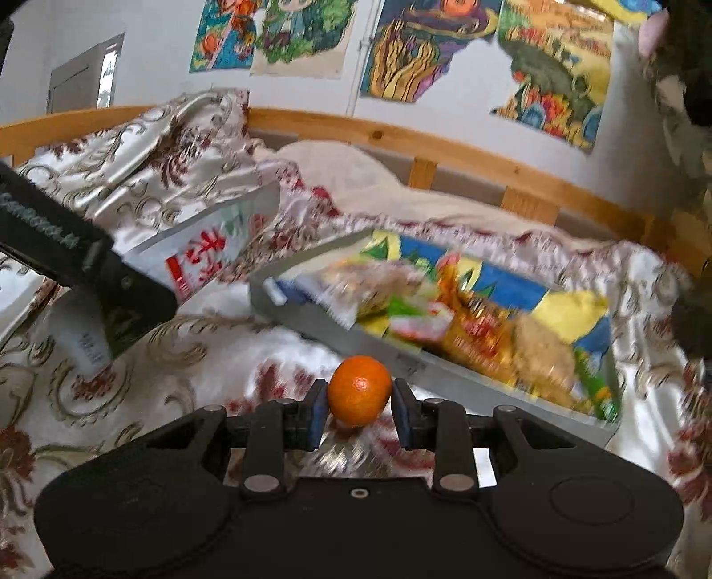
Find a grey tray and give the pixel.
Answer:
[445,372]

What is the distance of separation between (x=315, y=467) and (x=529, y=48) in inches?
31.23

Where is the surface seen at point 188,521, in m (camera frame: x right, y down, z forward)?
(-0.028, 0.035, 0.041)

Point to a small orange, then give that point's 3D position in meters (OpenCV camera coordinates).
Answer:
(359,390), at (0.000, 0.033, 0.130)

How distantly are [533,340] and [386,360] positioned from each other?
0.129 meters

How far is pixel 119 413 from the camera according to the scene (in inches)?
6.72

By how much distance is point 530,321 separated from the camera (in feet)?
0.918

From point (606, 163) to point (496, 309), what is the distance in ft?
1.808

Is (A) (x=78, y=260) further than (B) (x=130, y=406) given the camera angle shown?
No

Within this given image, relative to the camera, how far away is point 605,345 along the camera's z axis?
27.2 cm

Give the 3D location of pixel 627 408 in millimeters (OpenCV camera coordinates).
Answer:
(266, 101, 240)

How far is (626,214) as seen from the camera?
0.495 m

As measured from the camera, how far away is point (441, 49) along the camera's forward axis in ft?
1.742

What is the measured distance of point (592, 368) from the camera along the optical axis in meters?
0.239

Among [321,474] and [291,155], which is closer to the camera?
[321,474]

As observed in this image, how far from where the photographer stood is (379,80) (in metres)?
0.603

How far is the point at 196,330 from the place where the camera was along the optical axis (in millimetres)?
258

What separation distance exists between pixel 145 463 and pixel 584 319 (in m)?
0.427

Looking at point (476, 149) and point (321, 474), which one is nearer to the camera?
point (321, 474)
